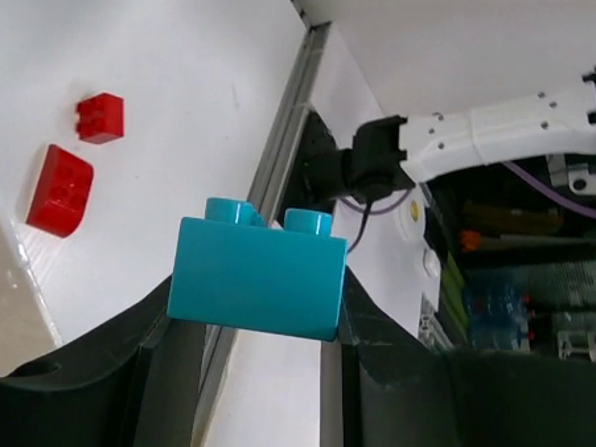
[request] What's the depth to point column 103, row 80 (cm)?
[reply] 42.3cm
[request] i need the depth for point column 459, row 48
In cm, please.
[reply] 81.2cm
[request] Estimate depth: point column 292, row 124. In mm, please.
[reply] 673mm
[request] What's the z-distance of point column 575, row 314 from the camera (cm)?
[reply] 439.7cm
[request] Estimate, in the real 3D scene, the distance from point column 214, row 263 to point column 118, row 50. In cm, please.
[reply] 40.2cm
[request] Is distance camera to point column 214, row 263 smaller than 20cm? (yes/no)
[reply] yes
